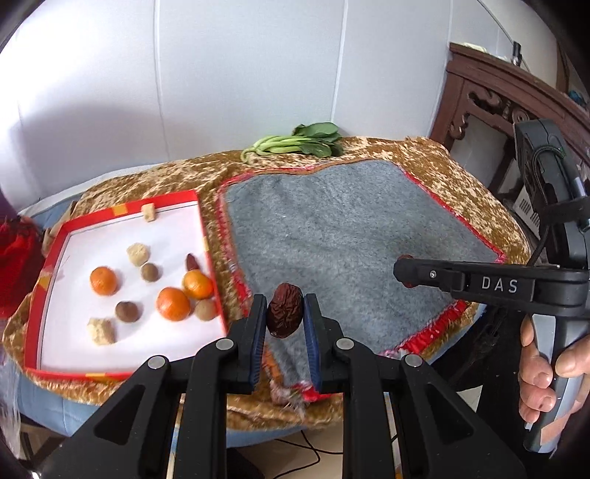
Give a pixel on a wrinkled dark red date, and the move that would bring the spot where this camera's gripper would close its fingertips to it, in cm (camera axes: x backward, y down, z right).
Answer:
[284,315], offset (1.9, 0.3, 0.1)

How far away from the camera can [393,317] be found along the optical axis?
213 millimetres

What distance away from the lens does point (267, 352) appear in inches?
7.19

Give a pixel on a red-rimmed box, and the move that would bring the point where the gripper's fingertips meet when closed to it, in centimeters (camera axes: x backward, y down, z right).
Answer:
[122, 221], offset (-16.5, -6.6, -25.7)

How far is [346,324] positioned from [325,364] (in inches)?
5.96

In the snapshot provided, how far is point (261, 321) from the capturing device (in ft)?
0.32

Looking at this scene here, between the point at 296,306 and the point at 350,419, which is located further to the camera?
the point at 296,306

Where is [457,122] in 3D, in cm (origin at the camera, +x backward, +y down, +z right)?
(-46.1, -35.6, 52.1)

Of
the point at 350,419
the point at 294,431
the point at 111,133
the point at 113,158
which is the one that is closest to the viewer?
the point at 350,419

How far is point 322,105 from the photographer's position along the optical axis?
0.46 metres

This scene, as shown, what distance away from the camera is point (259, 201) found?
0.35 meters

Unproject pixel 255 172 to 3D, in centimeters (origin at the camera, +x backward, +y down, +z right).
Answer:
(-38.1, -11.8, -4.9)

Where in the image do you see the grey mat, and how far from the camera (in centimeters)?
(350, 236), 30.2 centimeters

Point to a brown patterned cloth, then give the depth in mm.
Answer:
(424,155), 502 mm

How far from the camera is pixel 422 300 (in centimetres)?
22.2

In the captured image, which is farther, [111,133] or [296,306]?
[111,133]

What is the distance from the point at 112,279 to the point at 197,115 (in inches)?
14.18

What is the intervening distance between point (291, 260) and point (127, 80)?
0.46 meters

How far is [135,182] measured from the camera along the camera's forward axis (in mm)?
370

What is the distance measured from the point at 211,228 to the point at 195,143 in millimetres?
258

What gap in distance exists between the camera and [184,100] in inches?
14.24
